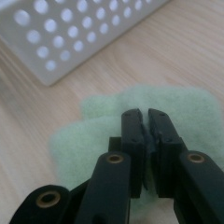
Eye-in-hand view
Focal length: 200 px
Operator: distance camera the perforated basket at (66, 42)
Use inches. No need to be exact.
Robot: 7in
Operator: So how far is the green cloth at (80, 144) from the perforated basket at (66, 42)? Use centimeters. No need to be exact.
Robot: 9cm
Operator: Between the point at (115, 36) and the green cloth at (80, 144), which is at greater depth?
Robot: the point at (115, 36)
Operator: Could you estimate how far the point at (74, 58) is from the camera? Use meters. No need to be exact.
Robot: 0.19m
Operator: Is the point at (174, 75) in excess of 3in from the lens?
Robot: yes
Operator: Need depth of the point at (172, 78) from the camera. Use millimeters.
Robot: 176mm
